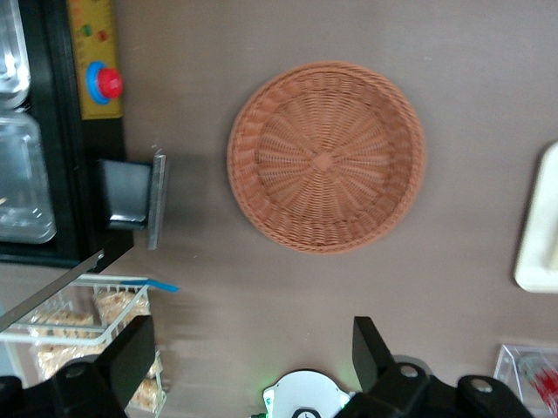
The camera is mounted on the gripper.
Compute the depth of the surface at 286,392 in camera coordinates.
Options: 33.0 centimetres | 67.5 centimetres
67.5 centimetres
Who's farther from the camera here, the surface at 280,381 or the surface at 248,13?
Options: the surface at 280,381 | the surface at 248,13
the surface at 280,381
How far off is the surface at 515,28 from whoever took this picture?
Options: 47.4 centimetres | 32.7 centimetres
47.4 centimetres
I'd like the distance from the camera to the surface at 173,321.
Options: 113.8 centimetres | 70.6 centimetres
70.6 centimetres
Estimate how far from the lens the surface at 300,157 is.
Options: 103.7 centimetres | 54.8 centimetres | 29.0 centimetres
54.8 centimetres
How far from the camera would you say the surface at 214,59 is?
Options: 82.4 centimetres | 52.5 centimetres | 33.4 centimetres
52.5 centimetres
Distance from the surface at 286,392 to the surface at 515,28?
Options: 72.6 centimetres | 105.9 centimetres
72.6 centimetres
